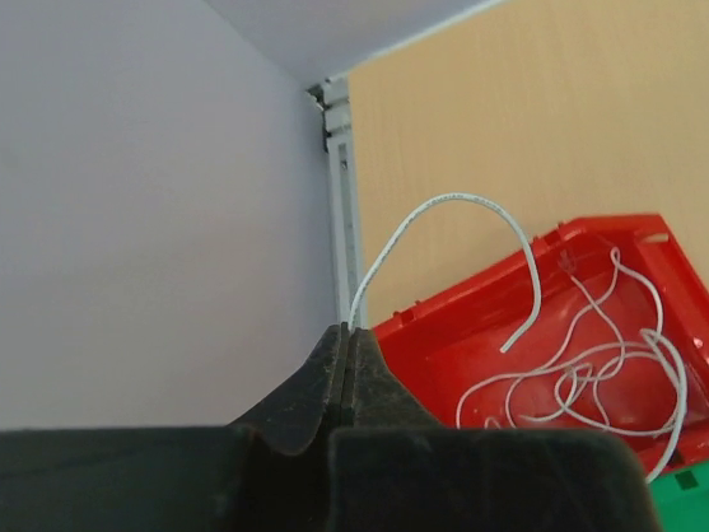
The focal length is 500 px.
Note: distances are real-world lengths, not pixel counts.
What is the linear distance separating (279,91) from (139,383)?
0.29 meters

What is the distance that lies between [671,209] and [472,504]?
323 millimetres

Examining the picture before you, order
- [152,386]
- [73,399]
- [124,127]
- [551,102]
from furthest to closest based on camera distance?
[551,102]
[124,127]
[152,386]
[73,399]

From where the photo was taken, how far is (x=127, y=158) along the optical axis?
289 millimetres

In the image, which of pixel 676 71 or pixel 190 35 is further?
pixel 190 35

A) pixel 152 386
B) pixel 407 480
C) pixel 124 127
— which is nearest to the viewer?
pixel 407 480

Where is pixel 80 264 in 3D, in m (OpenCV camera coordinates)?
(-0.134, -0.001, 0.248)

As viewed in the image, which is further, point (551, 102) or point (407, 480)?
point (551, 102)

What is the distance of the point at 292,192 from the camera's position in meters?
0.42

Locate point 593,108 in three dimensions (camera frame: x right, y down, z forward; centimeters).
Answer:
(16.1, -10.6, 33.1)

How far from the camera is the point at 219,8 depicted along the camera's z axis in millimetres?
397

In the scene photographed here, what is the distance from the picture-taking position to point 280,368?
1.164 ft

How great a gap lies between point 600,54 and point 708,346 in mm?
213

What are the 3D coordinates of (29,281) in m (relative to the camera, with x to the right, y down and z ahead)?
(-0.145, 0.007, 0.225)

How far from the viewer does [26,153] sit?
238mm

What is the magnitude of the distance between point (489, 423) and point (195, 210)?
0.23 m

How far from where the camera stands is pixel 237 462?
1.51 inches

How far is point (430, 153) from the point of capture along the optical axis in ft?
1.27

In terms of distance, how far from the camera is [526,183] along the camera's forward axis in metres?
0.34

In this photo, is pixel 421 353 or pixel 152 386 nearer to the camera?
pixel 152 386

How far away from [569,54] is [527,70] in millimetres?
30

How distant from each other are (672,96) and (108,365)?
0.36 metres

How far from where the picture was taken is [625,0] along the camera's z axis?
0.34 meters
